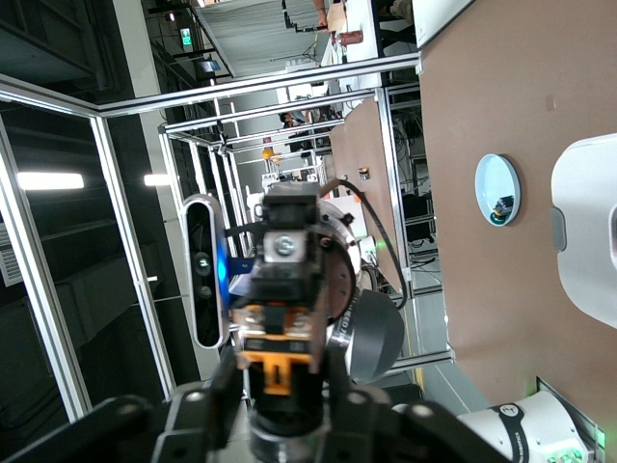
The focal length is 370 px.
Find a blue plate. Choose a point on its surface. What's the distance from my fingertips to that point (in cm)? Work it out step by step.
Where the fingertips would meet: at (286, 368), depth ≈ 16.4 cm
Blue plate: at (497, 183), depth ≈ 92.1 cm
Ahead = object depth - fingertip depth = 92.1 - 16.4 = 75.7 cm
Right of the fingertips ≈ 47.5 cm
Down from the fingertips ≈ -18.2 cm
Straight-line distance = √(ahead² + right² + down²) = √(75.7² + 47.5² + (-18.2)²) = 91.2 cm
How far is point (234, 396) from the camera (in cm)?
14.5
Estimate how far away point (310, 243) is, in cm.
22.3
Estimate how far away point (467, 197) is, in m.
1.14
